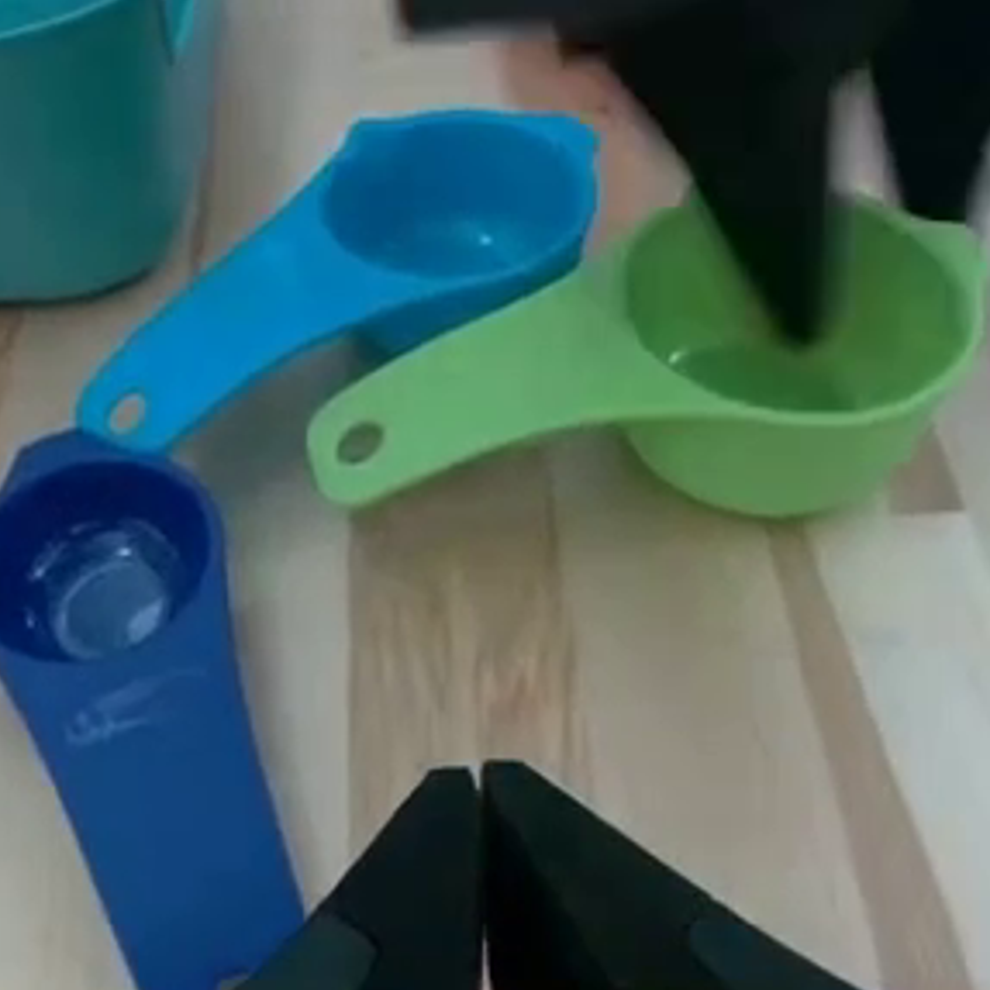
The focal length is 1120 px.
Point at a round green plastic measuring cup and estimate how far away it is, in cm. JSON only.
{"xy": [777, 429], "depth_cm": 21.0}
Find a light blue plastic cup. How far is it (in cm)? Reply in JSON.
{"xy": [439, 222], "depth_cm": 28.0}
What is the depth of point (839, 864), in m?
0.197
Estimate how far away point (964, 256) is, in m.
0.229
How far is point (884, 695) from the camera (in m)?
0.216
